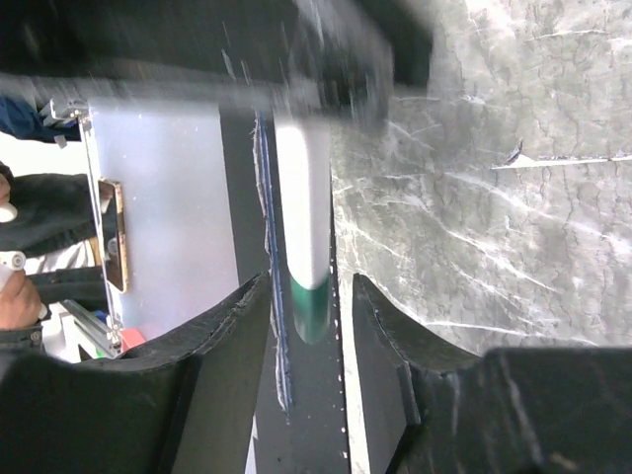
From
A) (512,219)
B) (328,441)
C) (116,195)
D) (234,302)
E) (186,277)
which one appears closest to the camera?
(234,302)

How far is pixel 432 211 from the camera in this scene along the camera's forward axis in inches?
8.15

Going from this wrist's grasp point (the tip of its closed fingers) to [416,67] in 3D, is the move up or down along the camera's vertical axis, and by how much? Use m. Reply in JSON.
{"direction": "up", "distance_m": 0.051}

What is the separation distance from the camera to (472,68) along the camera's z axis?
7.10 inches

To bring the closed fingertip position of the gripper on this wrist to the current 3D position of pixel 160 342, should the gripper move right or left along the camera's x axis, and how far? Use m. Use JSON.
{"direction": "left", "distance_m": 0.030}

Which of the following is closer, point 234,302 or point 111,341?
point 234,302

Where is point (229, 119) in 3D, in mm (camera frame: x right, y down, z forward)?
(-78, -95, 320)

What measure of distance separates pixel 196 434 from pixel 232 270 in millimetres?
293

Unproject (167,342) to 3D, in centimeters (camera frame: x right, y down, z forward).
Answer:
(-3.4, 2.3, 8.3)

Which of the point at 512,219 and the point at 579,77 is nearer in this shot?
the point at 579,77

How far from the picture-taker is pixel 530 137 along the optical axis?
16.7cm

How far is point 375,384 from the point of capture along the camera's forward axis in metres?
0.078

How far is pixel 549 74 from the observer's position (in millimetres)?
159

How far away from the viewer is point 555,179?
0.163 meters

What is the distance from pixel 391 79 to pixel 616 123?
0.126 m

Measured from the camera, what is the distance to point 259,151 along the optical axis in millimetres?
298

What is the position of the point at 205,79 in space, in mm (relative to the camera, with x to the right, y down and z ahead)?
(-23, -31, 76)

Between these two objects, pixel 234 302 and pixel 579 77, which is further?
pixel 579 77

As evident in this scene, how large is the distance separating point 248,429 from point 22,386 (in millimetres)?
86

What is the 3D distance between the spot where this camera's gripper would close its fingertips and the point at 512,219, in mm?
100

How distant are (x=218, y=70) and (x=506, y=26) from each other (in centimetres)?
14.8

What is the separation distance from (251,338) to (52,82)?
0.254 ft

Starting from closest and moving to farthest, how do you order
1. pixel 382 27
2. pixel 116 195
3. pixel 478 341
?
pixel 382 27 → pixel 478 341 → pixel 116 195

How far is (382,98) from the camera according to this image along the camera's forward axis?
0.232 feet

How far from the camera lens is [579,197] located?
0.519 feet

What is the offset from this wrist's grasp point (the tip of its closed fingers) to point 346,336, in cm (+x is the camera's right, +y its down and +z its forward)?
(2.1, 5.2, 11.9)

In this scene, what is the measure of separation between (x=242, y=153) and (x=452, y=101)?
18.0cm
